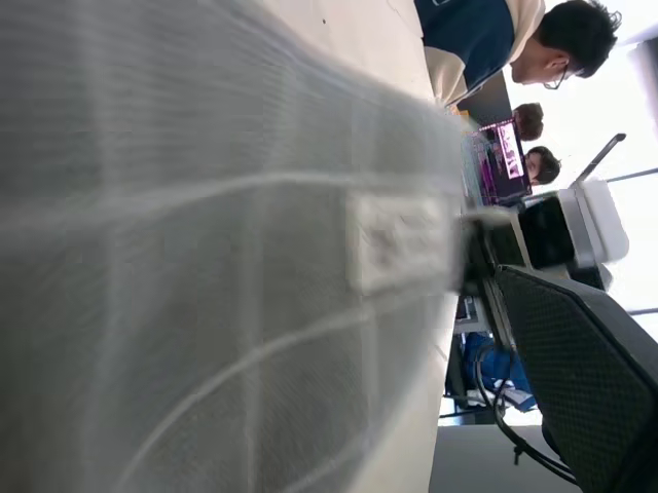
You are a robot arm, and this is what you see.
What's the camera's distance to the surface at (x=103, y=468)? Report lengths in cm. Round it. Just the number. 10
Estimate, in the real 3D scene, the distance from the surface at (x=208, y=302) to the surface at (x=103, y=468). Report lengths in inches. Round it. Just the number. 2
